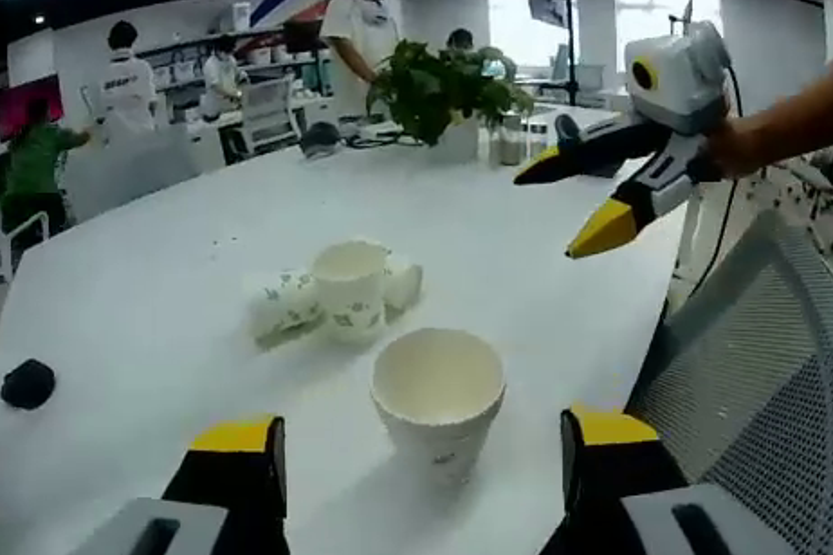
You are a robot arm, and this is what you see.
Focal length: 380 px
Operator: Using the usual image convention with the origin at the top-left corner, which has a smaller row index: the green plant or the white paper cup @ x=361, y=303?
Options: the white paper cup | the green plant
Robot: the green plant
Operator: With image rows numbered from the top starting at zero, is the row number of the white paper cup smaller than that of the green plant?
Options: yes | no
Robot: no
